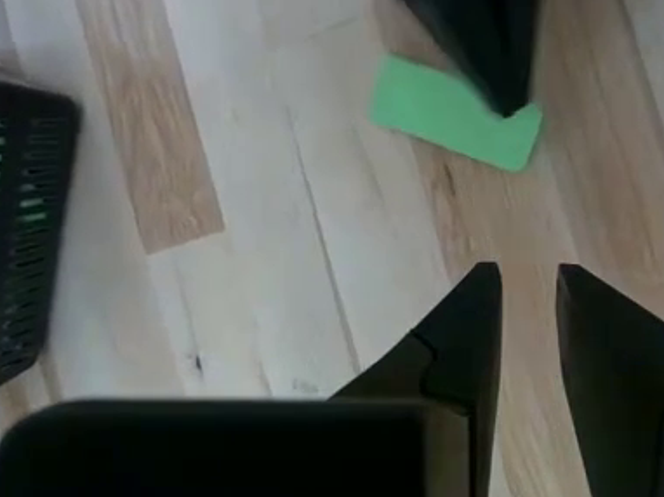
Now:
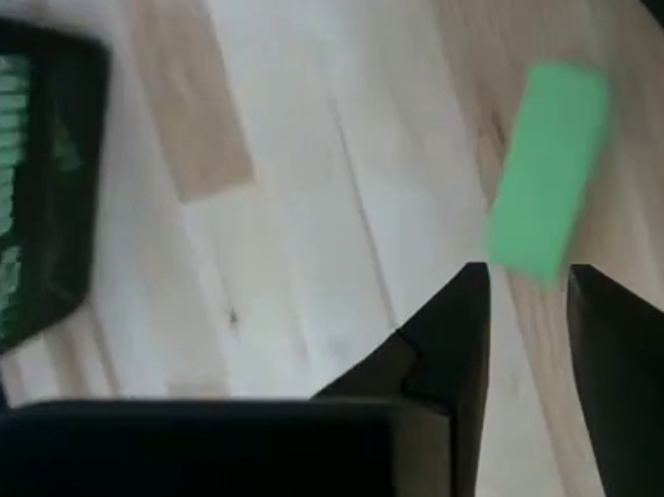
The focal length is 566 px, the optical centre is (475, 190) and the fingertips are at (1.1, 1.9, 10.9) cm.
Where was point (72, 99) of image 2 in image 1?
[41, 155]
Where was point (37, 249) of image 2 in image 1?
out of view
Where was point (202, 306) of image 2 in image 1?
[166, 353]
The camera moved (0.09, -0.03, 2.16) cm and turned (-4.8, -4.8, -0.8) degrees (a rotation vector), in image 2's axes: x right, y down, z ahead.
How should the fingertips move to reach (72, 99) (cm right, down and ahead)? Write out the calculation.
In image 1: (41, 155)
Lens distortion: small
Corrected for the turn = (41, 155) rotated by (4.8, 4.8, 0.8) degrees = (109, 105)
Shift in x = 109 - 72 = 37 px
Pixels from centre = 109 - 475 = -366 px
Depth = (focal length × move right - pixels from centre × move ahead) / shift = (566 × 0.09 - (-366) × 2.16) / 37 = (50.94 - (-790.56)) / 37 = 841.5 / 37 = 22.7 cm
Right of the camera ≈ -16.3 cm
Down from the camera ≈ -3.7 cm
From the fingertips = (right, down, depth) - fingertips = (-16.3, -3.7, 22.7) - (1.1, 1.9, 10.9) = (-17.4, -5.6, 11.8) cm
If I closed now, would that point be between the fingertips? no
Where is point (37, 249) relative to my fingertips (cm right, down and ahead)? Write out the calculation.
In image 1: out of view, so can't triangulate
Depth ≈ 22.9 cm
Right of the camera ≈ -18.0 cm
Down from the camera ≈ 2.4 cm
From the fingertips = (right, down, depth) - fingertips = (-18.0, 2.4, 22.9) - (1.1, 1.9, 10.9) = (-19.1, 0.5, 12.0) cm
If I closed now, would that point be between the fingertips? no
